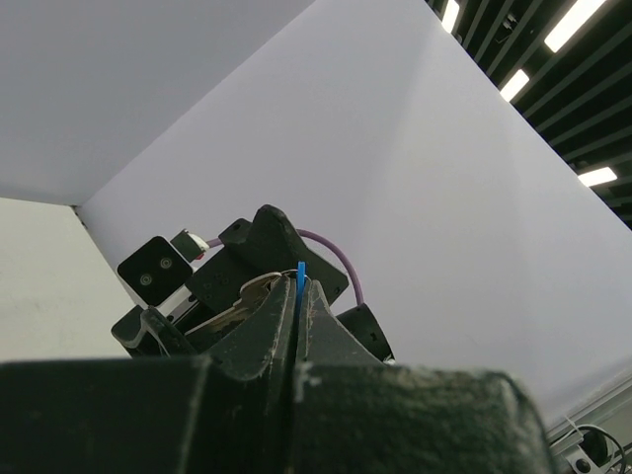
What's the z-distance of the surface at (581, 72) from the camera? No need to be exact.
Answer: 2.23m
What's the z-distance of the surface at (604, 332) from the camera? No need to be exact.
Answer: 0.76m
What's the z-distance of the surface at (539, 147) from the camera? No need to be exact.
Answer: 0.80m
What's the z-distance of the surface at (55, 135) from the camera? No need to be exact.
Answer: 0.74m
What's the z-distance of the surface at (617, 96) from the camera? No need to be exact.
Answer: 2.15m
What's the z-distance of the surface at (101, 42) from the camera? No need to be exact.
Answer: 0.64m
